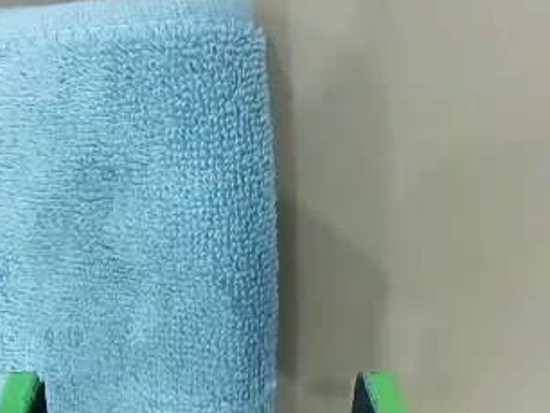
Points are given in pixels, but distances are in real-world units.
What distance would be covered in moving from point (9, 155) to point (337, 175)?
0.08m

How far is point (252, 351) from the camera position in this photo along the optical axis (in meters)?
0.15

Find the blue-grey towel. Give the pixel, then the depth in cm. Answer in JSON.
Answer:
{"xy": [9, 248], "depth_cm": 15.1}

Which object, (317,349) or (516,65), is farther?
(317,349)

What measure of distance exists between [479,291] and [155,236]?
0.255 feet

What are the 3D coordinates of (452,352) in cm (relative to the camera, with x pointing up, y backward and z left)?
(-3.6, -15.6, -4.5)

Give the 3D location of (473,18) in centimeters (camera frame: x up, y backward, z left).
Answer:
(4.2, -13.8, -4.5)

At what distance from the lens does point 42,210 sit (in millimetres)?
147

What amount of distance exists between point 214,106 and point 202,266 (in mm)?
35

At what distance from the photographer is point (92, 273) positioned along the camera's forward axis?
0.488 feet

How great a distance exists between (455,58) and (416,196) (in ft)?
0.11

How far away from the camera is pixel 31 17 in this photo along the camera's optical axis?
0.14 m

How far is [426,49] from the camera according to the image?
141 mm

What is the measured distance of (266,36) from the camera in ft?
0.48

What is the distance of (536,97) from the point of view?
140 mm

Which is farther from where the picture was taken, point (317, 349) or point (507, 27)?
point (317, 349)

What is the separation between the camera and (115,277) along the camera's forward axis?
148mm
